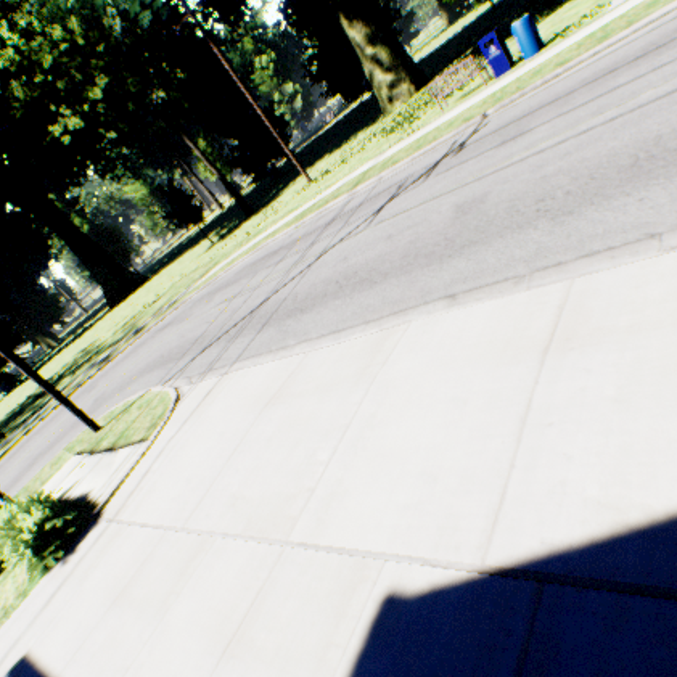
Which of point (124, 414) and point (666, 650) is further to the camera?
point (124, 414)

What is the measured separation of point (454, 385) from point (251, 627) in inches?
109

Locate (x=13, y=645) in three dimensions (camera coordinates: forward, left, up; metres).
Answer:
(6.63, 4.24, -4.03)

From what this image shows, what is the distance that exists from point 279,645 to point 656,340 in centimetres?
363

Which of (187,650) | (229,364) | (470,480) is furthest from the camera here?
(229,364)

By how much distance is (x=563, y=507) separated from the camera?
3149 millimetres

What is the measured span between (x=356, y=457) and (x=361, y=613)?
5.55 feet

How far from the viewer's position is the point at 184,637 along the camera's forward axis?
454cm

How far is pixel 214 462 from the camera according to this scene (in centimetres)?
710

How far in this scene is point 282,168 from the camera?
2356 inches

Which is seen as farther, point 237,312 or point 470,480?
point 237,312

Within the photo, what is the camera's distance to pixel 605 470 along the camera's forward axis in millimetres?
3159

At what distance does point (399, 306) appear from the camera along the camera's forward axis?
24.2ft

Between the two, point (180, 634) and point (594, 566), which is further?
point (180, 634)

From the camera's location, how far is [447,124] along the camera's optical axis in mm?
15670

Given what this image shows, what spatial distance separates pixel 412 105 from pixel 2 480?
23.4 meters

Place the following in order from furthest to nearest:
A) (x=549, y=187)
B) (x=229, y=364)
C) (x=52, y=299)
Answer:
(x=52, y=299) > (x=229, y=364) > (x=549, y=187)

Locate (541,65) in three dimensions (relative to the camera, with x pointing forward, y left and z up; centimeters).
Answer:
(1391, -537, 715)

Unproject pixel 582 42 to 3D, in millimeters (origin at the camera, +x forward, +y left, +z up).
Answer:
(12872, -5988, 7167)

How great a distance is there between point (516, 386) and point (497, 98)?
12.2 meters

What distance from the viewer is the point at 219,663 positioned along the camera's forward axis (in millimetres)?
3998

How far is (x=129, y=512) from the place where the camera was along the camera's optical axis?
7732 mm

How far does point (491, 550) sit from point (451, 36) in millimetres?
59318
